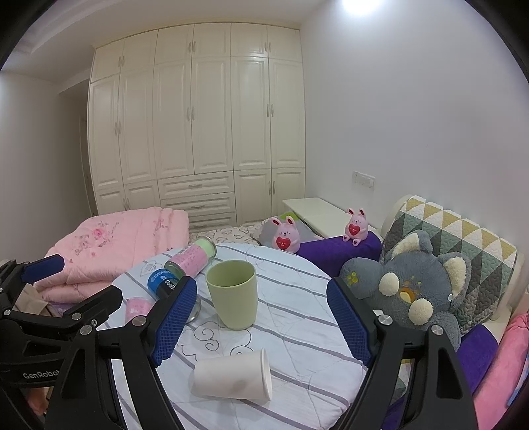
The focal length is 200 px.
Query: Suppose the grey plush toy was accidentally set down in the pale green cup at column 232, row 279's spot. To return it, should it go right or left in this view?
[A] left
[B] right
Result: B
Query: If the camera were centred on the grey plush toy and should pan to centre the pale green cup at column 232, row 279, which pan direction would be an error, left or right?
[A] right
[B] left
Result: A
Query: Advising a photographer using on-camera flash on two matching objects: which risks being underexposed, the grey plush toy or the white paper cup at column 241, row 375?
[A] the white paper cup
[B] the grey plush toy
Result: B
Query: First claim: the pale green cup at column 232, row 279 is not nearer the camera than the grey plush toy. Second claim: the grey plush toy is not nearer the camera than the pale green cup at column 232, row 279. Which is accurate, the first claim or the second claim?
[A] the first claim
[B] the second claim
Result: B
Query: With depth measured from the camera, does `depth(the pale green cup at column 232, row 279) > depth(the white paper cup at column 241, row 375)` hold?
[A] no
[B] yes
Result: B
